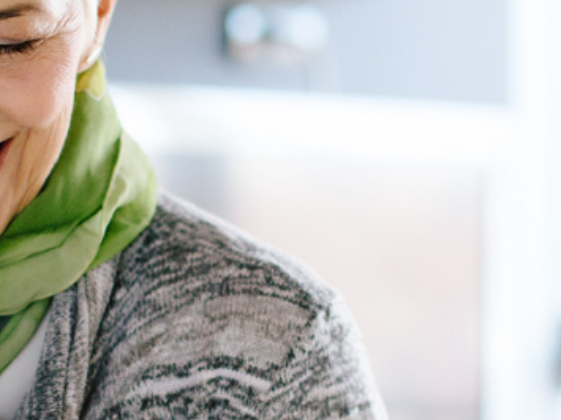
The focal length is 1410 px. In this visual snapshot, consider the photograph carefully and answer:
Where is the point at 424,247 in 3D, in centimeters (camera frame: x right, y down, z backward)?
(23, 6, -223)

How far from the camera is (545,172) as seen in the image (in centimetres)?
271

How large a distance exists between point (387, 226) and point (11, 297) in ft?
4.16

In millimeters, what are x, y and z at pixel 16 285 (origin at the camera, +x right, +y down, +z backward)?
(-178, 51, -950)

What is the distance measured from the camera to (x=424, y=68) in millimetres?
2451

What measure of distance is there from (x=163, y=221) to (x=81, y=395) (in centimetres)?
15

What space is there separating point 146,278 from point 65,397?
4.1 inches

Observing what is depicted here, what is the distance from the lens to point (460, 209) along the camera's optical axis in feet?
7.46

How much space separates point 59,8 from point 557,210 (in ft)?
6.39

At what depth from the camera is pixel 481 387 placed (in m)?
2.32

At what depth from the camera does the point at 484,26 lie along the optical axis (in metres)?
2.55

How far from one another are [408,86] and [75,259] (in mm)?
1539

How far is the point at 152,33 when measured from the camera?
2.09 m

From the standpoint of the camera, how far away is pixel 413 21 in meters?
2.43

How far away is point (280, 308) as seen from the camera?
98cm

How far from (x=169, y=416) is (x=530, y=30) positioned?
71.1 inches

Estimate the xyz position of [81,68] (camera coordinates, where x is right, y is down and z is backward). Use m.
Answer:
(-0.14, -0.10, -0.96)

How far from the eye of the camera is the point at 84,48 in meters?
0.94
